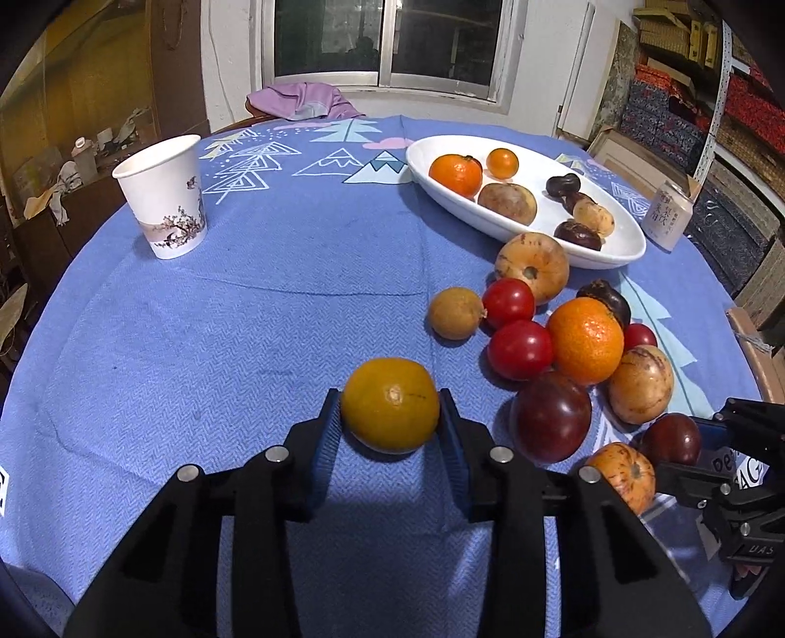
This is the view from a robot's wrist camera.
If the robot finishes with the yellow-orange citrus fruit @ x=390, y=405 and moves on to the paper cup, is its sideways motion in the image to the left or right?
Answer:
left
From the camera's view, which of the two is not the rightmost: the yellow-orange citrus fruit @ x=390, y=405 or the paper cup?
Answer:
the paper cup
Taking image rows numbered from the bottom, is the row of the yellow-orange citrus fruit @ x=390, y=405 minus the row of the paper cup negative or positive?
Answer:
negative
